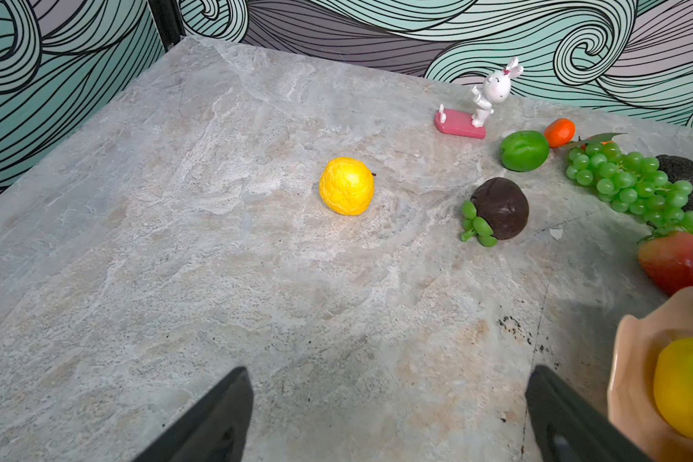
Prompt: If a box is put right beside the dark round fruit near (498,208) on its right-hand side in the picture, is it horizontally closer to the yellow fruit near (346,185) than the dark round fruit near (498,208) is?
Response: no

Prompt: If the image's left-right axis were kept as is, which side of the yellow fruit near (346,185) would the dark round fruit near (498,208) be on: left or right?
Response: right

